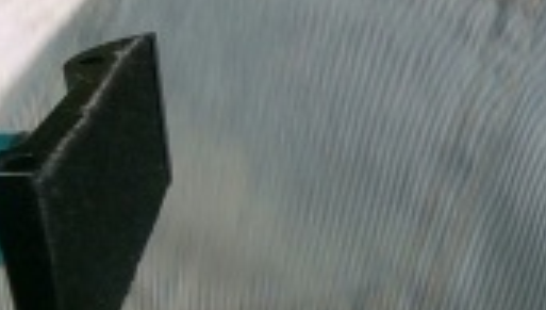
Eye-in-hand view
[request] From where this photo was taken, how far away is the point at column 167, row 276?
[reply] Roughly 18.0 cm.
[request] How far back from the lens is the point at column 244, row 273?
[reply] Its depth is about 17.2 cm.
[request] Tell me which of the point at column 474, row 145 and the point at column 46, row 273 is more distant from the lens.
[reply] It's the point at column 474, row 145.
